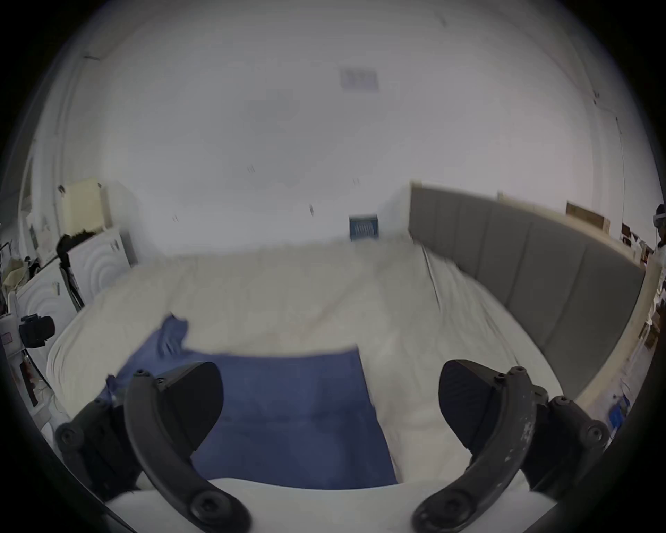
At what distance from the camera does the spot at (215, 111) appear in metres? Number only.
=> 0.80
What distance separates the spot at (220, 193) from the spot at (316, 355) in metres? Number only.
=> 1.11
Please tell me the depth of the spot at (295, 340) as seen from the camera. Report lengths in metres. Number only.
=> 0.44
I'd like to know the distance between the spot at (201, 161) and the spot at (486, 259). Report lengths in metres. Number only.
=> 1.49
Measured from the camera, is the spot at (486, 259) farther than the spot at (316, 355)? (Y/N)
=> Y.
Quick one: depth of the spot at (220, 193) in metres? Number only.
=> 1.03
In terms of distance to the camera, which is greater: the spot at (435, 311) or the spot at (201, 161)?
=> spot at (201, 161)
